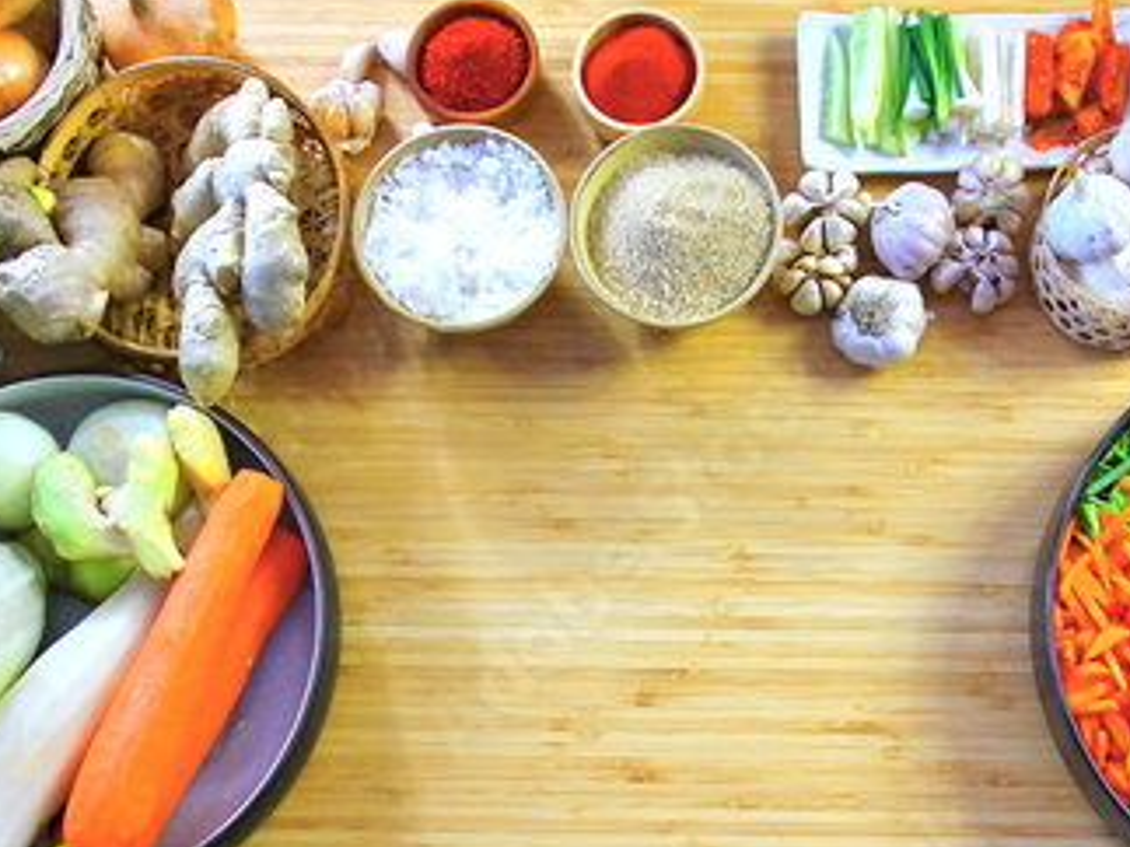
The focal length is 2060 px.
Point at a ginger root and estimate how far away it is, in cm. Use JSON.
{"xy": [236, 239], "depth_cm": 102.9}
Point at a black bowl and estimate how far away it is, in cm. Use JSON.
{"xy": [267, 691], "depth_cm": 104.8}
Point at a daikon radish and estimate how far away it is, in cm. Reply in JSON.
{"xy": [40, 743], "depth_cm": 99.3}
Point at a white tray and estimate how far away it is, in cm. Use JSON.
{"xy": [949, 148], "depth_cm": 112.6}
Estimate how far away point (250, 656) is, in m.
1.034
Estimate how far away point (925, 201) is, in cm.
109.0
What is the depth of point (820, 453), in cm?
110.0
